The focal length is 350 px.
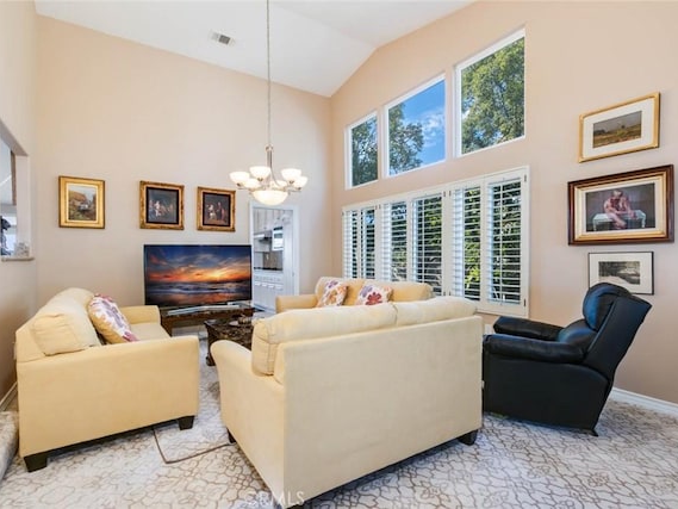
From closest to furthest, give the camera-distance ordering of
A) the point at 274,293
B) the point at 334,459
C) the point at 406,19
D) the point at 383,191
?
the point at 334,459 < the point at 406,19 < the point at 383,191 < the point at 274,293

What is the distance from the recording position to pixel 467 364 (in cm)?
226

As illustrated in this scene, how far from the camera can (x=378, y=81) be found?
5.74 m

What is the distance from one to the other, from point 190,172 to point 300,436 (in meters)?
4.74

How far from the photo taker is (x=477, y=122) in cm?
435

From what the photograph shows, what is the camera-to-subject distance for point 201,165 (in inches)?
214

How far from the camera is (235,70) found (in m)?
5.69

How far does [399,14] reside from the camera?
468 cm

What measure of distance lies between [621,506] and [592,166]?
2.70 meters

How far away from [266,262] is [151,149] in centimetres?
329

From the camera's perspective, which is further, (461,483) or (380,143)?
(380,143)

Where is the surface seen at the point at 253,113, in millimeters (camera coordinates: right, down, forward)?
(-1422, -2330, 5882)

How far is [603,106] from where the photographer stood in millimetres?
3164

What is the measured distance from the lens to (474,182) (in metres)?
4.23

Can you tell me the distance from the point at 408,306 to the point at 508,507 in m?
1.10

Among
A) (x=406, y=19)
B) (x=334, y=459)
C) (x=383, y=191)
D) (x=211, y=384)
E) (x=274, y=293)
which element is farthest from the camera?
(x=274, y=293)

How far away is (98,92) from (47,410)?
4.34m

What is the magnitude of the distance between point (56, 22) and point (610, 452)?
7111 mm

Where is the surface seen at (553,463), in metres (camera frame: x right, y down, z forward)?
(1.30, 1.26, 2.14)

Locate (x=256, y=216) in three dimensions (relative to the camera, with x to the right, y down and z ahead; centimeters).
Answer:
(-180, -84, 778)

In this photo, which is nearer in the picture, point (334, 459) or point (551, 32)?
point (334, 459)

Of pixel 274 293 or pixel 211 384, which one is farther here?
pixel 274 293

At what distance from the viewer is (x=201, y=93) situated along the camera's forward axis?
544 cm
